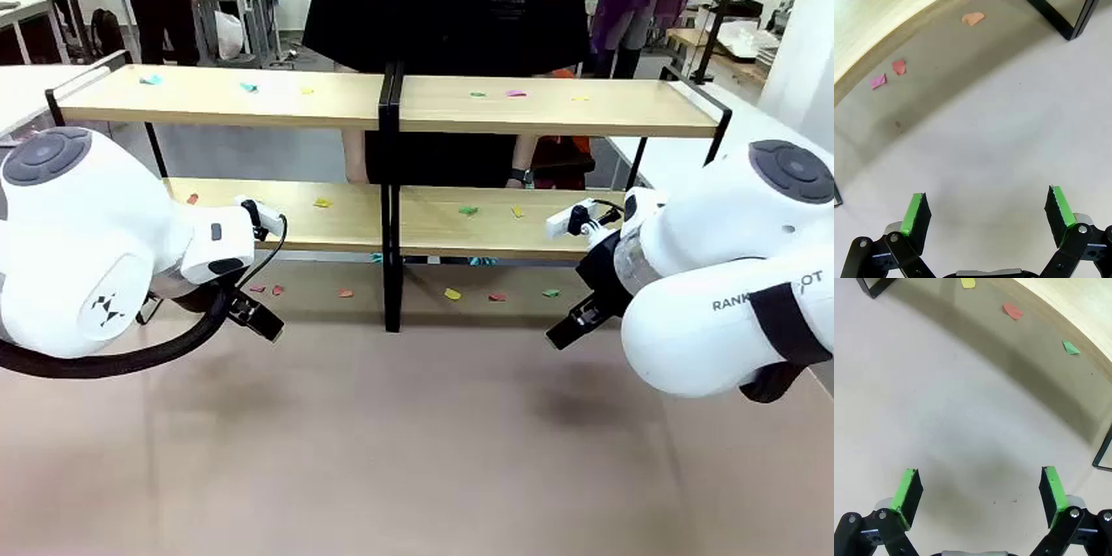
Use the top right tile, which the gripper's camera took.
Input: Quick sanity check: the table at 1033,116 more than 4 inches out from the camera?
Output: Yes.
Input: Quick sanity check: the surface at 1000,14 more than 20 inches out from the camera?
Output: No.
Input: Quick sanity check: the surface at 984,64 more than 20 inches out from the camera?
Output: No.
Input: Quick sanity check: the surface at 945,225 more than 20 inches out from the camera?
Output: No.
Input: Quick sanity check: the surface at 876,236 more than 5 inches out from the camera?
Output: Yes.
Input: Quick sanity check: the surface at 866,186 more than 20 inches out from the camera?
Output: No.
